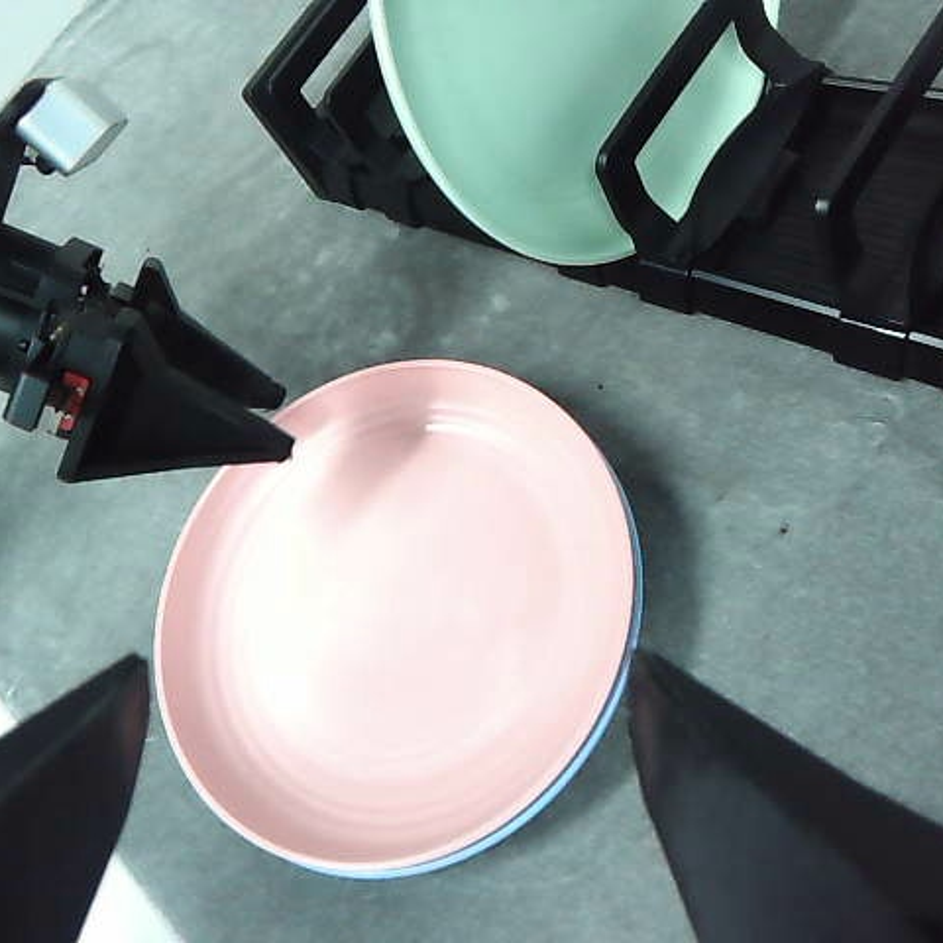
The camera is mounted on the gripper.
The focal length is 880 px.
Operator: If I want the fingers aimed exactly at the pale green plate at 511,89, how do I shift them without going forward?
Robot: Right 1.9 in; up 3.3 in
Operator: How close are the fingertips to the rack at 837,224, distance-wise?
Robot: 9.4 in
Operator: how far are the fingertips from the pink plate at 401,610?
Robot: 9.4 in
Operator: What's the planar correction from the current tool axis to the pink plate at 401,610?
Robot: Right 0.3 in; down 4.4 in
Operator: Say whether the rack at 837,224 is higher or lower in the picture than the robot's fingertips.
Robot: Higher
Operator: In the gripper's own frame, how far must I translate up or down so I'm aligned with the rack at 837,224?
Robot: Up 1.7 in
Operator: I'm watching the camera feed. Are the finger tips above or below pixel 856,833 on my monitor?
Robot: Above
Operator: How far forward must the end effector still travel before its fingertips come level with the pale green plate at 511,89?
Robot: 10.4 in
